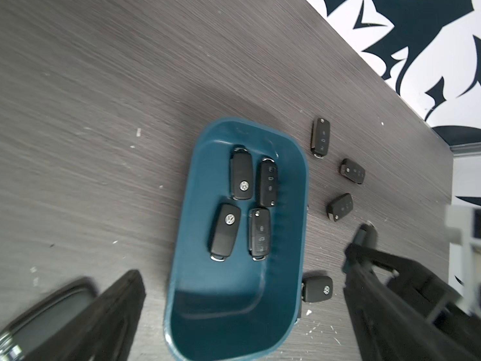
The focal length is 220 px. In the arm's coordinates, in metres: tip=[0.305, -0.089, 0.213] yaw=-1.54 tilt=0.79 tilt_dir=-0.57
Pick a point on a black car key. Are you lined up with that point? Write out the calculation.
Black car key: at (229, 214)
Going straight down, the gripper lands at: (161, 228)
Offset right in the image ≈ 0.080 m
Offset up in the image ≈ 0.015 m
Image right, in the arm's axes = (cos(yaw), sin(yaw)) = (cos(-1.54), sin(-1.54)) = (0.031, -1.000)
Image up, in the arm's axes = (-sin(yaw), cos(yaw)) = (1.000, 0.031)
Move = offset right × image right + offset up × image up = 0.080 × (0.031, -1.000) + 0.015 × (1.000, 0.031) = (0.017, -0.080) m
Target = tip + move = (0.305, -0.089) + (0.017, -0.080) = (0.322, -0.169) m
Distance to move = √(0.017² + (-0.080)²) = 0.082 m
Lined up (within 0.02 m)? 0.082 ≥ 0.02, so no
